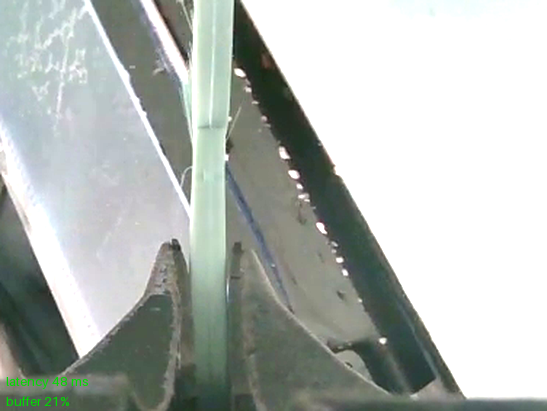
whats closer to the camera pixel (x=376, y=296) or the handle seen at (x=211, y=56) The handle seen at (x=211, y=56)
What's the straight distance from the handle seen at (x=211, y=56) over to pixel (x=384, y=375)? 23.9 cm
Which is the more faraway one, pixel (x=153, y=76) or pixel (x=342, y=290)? Pixel (x=153, y=76)
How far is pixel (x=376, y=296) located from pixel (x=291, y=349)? 25.9 cm
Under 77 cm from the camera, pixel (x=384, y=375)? Yep
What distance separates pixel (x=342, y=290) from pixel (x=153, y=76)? 19.9 cm
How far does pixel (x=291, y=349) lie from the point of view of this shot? 8.6 cm
